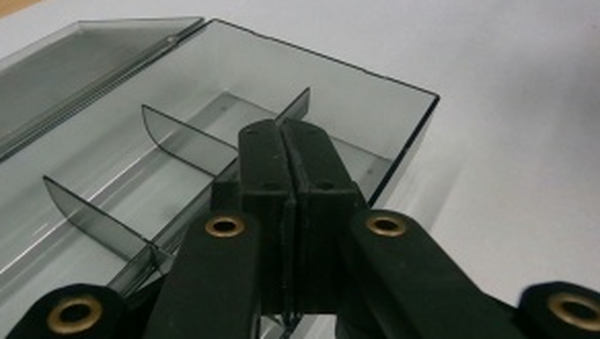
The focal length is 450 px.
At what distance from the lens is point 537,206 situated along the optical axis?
0.222 metres

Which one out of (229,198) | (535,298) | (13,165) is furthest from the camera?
(13,165)

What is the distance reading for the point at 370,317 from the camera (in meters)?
0.075

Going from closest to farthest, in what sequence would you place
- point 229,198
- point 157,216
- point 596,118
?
1. point 229,198
2. point 157,216
3. point 596,118

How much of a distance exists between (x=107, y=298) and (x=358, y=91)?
176 millimetres

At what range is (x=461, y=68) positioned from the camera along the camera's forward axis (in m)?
0.307

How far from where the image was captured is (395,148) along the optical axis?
8.97 inches

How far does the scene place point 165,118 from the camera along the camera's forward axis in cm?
20.6

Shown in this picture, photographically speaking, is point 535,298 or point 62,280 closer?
point 535,298

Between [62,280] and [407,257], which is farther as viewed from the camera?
[62,280]

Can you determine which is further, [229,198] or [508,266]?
[508,266]

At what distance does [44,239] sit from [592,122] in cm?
29.5

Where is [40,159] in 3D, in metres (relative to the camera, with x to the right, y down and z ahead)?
(-0.107, -0.004, 0.172)

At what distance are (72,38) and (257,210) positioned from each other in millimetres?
275

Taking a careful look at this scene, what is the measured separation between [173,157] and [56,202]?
0.202 feet

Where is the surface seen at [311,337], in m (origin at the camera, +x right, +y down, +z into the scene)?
(0.004, 0.062, 0.163)

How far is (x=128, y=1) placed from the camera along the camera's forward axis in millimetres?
348

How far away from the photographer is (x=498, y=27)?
35.2 centimetres

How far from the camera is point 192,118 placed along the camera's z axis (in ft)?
0.811

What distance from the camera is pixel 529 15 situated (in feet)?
1.216

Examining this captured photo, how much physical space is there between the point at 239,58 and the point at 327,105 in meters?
0.055

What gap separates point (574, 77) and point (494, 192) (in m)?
0.136

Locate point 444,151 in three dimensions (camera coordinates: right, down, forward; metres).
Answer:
(0.075, -0.010, 0.245)
